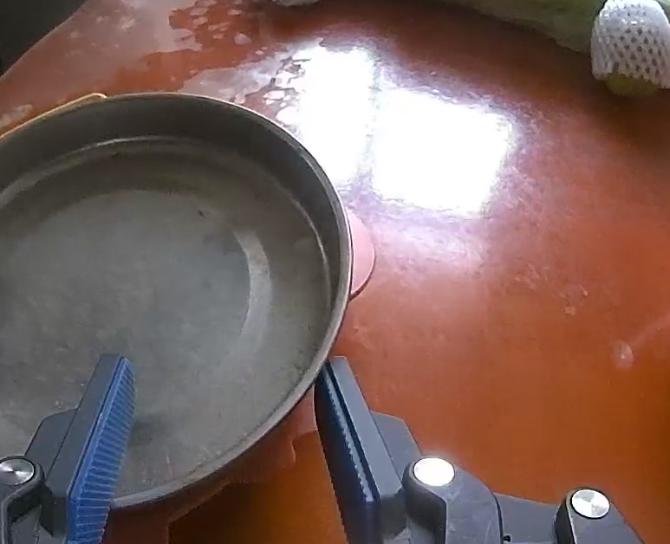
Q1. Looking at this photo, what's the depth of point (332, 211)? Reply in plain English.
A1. Point (332, 211) lies at roughly 14.7 centimeters from the camera.

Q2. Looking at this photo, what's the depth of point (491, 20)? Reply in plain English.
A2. Point (491, 20) lies at roughly 38.1 centimeters from the camera.

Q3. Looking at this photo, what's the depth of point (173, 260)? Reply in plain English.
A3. Point (173, 260) lies at roughly 15.8 centimeters from the camera.

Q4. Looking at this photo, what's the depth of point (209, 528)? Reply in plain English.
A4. Point (209, 528) lies at roughly 13.9 centimeters from the camera.

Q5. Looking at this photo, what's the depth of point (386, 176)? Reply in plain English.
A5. Point (386, 176) lies at roughly 24.4 centimeters from the camera.

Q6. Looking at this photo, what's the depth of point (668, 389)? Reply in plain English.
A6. Point (668, 389) lies at roughly 17.9 centimeters from the camera.

